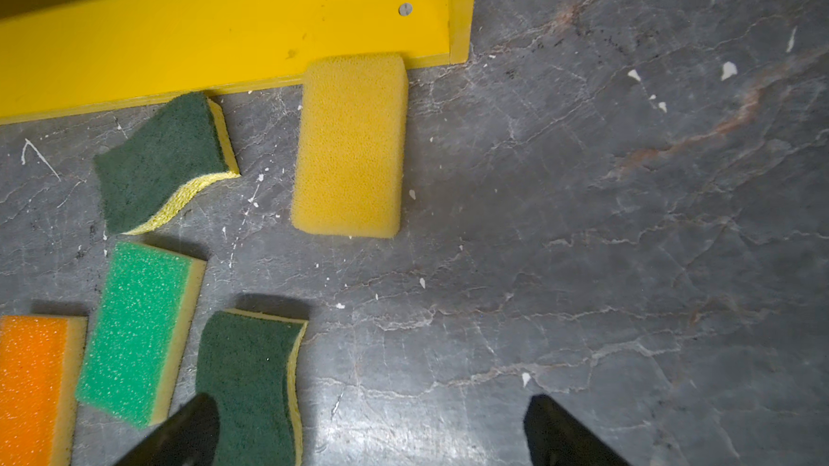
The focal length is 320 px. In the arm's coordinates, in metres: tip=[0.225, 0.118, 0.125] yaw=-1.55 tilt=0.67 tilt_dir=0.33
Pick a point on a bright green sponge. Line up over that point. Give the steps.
Bright green sponge: pixel (134, 355)
Going straight down, the gripper lands at: (413, 340)
Error right in the picture ~ -0.199 m
Error up in the picture ~ -0.013 m
Picture right, in the arm's axes = (cos(yaw), sin(yaw)) = (cos(-1.55), sin(-1.55)) = (0.021, -1.000)
Picture up, in the arm's axes = (-sin(yaw), cos(yaw)) = (1.000, 0.021)
Move = error right * picture right + error up * picture up = -0.199 * (0.021, -1.000) + (-0.013) * (1.000, 0.021) = (-0.017, 0.199) m
New position = tip + move = (0.225, 0.118) + (-0.017, 0.199) = (0.208, 0.317) m
Distance to move = sqrt((-0.017)**2 + 0.199**2) = 0.200 m
Already lined up (within 0.02 m)? 0.200 >= 0.02, so no
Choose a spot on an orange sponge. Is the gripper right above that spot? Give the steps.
Orange sponge: pixel (30, 404)
Going straight down, the gripper lands at: (413, 340)
Error right in the picture ~ -0.297 m
Error up in the picture ~ -0.052 m
Picture right, in the arm's axes = (cos(yaw), sin(yaw)) = (cos(-1.55), sin(-1.55)) = (0.021, -1.000)
Picture up, in the arm's axes = (-sin(yaw), cos(yaw)) = (1.000, 0.021)
Move = error right * picture right + error up * picture up = -0.297 * (0.021, -1.000) + (-0.052) * (1.000, 0.021) = (-0.058, 0.296) m
New position = tip + move = (0.225, 0.118) + (-0.058, 0.296) = (0.167, 0.414) m
Distance to move = sqrt((-0.058)**2 + 0.296**2) = 0.302 m
Lined up (within 0.02 m)? 0.302 >= 0.02, so no
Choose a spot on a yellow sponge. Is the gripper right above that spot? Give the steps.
Yellow sponge: pixel (347, 190)
Going straight down, the gripper lands at: (413, 340)
Error right in the picture ~ -0.037 m
Error up in the picture ~ 0.090 m
Picture right, in the arm's axes = (cos(yaw), sin(yaw)) = (cos(-1.55), sin(-1.55)) = (0.021, -1.000)
Picture up, in the arm's axes = (-sin(yaw), cos(yaw)) = (1.000, 0.021)
Move = error right * picture right + error up * picture up = -0.037 * (0.021, -1.000) + 0.090 * (1.000, 0.021) = (0.089, 0.039) m
New position = tip + move = (0.225, 0.118) + (0.089, 0.039) = (0.314, 0.157) m
Distance to move = sqrt(0.089**2 + 0.039**2) = 0.097 m
Lined up (within 0.02 m)? 0.097 >= 0.02, so no
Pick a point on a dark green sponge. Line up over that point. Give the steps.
Dark green sponge: pixel (174, 157)
Going straight down, the gripper lands at: (413, 340)
Error right in the picture ~ -0.174 m
Error up in the picture ~ 0.124 m
Picture right, in the arm's axes = (cos(yaw), sin(yaw)) = (cos(-1.55), sin(-1.55)) = (0.021, -1.000)
Picture up, in the arm's axes = (-sin(yaw), cos(yaw)) = (1.000, 0.021)
Move = error right * picture right + error up * picture up = -0.174 * (0.021, -1.000) + 0.124 * (1.000, 0.021) = (0.120, 0.177) m
New position = tip + move = (0.225, 0.118) + (0.120, 0.177) = (0.345, 0.295) m
Distance to move = sqrt(0.120**2 + 0.177**2) = 0.214 m
Already lined up (within 0.02 m)? 0.214 >= 0.02, so no
